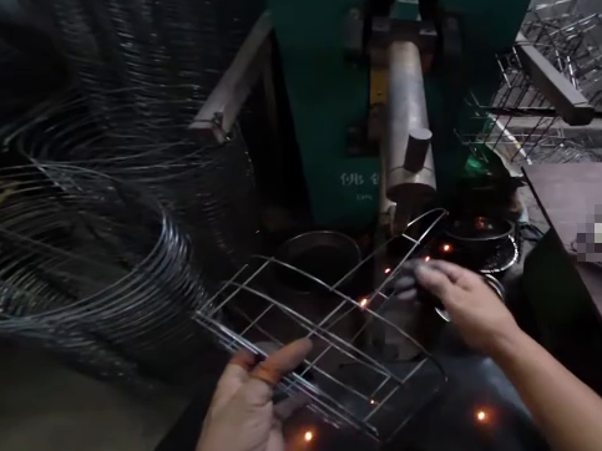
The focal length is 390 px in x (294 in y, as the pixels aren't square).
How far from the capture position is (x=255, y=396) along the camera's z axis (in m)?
0.349

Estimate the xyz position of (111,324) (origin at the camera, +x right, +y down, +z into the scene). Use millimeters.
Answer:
(-219, 155, 673)

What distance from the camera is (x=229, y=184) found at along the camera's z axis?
818 mm

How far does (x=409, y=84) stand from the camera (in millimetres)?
375

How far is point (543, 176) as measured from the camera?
2.293 feet

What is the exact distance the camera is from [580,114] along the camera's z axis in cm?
33.5

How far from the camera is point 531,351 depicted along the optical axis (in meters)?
0.322

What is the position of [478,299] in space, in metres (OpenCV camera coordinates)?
(0.158, 0.092, 0.355)

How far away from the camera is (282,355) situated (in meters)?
0.362

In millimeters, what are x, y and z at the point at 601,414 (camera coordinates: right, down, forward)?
(230, 200, 295)

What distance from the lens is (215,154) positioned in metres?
0.700

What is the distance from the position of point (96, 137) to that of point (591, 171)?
946 millimetres

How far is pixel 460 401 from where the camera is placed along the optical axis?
0.469 metres
